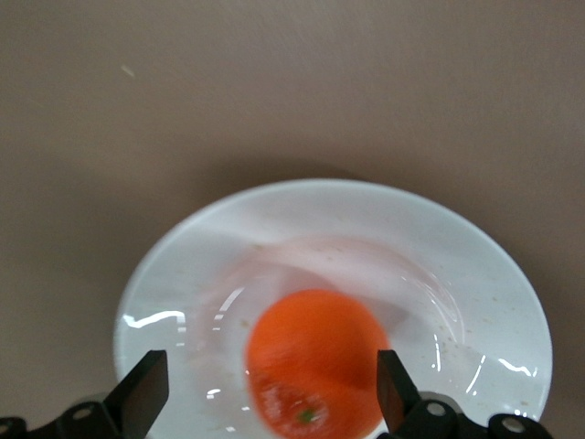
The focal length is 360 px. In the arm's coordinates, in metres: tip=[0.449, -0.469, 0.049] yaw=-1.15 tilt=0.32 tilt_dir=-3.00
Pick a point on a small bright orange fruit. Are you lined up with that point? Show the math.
Small bright orange fruit: at (316, 375)
Going straight down, the gripper lands at: (273, 357)
Offset right in the image: about 0.021 m
Offset up in the image: about -0.003 m
Image right, in the arm's axes = (cos(yaw), sin(yaw)) = (cos(-1.15), sin(-1.15)) = (0.408, -0.913)
Image up, in the arm's axes = (-sin(yaw), cos(yaw)) = (0.913, 0.408)
Move = offset right * image right + offset up * image up = 0.021 * (0.408, -0.913) + (-0.003) * (0.913, 0.408) = (0.006, -0.020) m
Goal = tip + move = (0.449, -0.469) + (0.006, -0.020) = (0.455, -0.489) m
Distance to move = sqrt(0.006^2 + (-0.020)^2) = 0.021 m
Lined up (within 0.02 m)? 0.021 >= 0.02, so no
